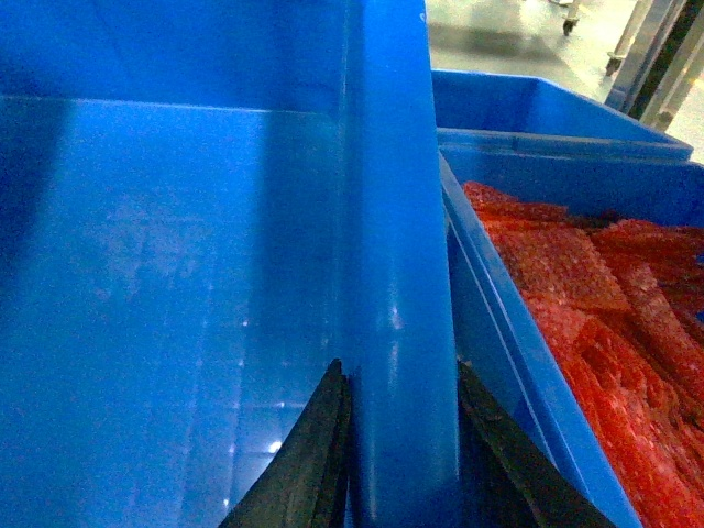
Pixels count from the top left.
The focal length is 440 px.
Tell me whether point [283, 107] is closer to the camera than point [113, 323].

No.

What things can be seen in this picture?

There are blue plastic containers, red netted items, dark gripper tips and part of some wheeled equipment on a pale floor.

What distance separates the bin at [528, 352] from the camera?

22.2 centimeters.

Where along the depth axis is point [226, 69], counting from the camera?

25.8 centimeters.

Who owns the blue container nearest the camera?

The photo can't show that.

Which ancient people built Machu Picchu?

The Inca

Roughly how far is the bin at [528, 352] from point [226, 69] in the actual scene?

23.3 centimeters.

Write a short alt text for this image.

A close view from a gripper over the rim of an empty-looking blue bin, with red mesh-covered items in a bin beside it.

